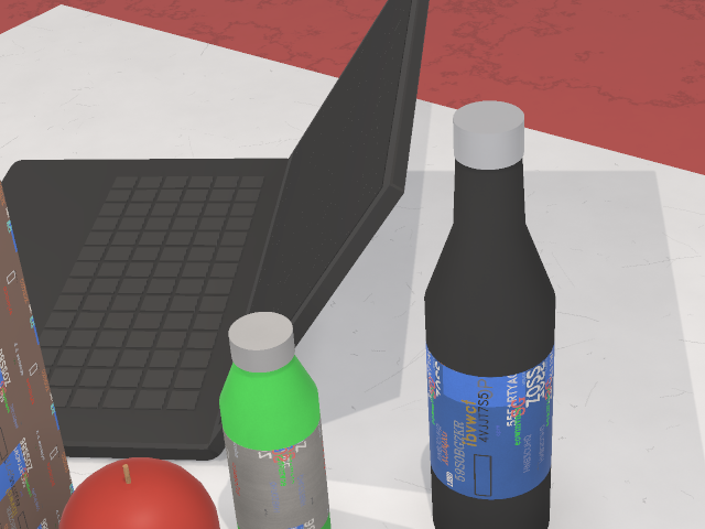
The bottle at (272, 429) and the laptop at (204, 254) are 29.1 cm apart.
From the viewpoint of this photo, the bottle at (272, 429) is 62.7 cm away.
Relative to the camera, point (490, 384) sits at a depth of 61.2 cm.
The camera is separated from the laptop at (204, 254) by 89.9 cm.
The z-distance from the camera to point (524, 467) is 64.5 cm.
